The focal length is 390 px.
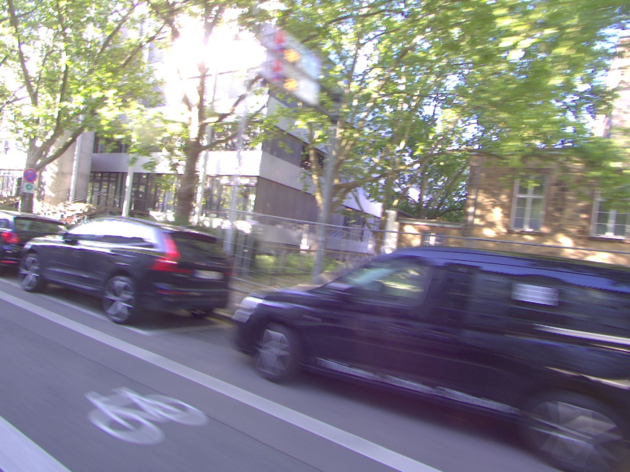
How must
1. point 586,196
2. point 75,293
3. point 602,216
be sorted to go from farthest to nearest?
point 602,216
point 586,196
point 75,293

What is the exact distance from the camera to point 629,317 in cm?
439

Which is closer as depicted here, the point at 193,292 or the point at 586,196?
the point at 193,292

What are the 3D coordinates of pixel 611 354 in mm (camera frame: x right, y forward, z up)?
(2520, 3282, -968)

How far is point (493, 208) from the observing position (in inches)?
844

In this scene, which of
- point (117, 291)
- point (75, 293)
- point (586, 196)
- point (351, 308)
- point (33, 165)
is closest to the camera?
point (351, 308)

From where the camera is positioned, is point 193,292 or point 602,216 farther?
point 602,216

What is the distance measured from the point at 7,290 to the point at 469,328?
8.31 m

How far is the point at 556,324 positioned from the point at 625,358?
1.78 ft

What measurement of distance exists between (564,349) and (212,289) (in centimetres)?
500

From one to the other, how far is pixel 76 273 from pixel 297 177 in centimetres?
2028

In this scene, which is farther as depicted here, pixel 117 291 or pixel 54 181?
pixel 54 181

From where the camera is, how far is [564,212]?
19705 mm

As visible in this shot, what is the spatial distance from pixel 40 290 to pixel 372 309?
681cm

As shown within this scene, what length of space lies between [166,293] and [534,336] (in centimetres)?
481

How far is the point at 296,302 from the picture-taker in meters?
4.37

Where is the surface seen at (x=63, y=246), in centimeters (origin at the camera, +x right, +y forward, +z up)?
(-457, 705, -18)

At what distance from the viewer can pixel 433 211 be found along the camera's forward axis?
37.2 metres

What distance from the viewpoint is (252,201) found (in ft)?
92.7

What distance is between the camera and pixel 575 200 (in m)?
19.5

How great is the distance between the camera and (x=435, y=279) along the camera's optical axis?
3.91 metres

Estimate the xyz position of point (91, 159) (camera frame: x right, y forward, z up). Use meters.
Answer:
(-19.51, 34.03, 6.43)

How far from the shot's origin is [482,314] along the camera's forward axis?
12.1 ft
